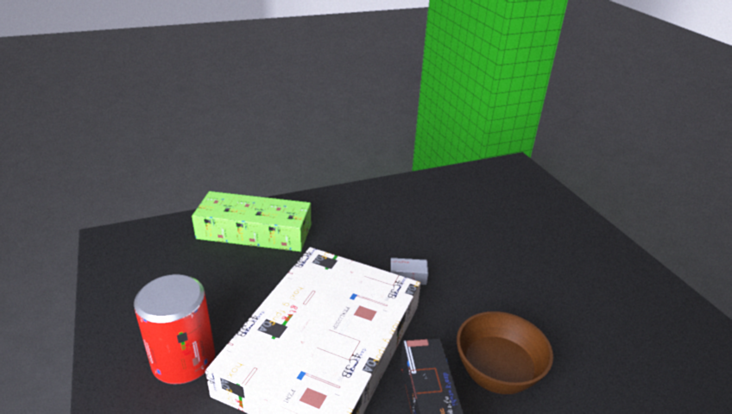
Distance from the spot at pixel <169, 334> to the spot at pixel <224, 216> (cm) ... 27.7 centimetres
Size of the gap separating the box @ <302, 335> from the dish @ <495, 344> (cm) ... 6.8 centimetres
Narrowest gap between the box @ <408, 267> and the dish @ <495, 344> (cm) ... 10.6 centimetres
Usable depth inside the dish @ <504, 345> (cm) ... 3.0 centimetres
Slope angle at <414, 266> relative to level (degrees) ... 0°
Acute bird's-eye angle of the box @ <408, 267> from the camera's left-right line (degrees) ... 3°
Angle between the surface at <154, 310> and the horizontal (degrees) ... 1°
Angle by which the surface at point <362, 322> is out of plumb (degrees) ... 90°
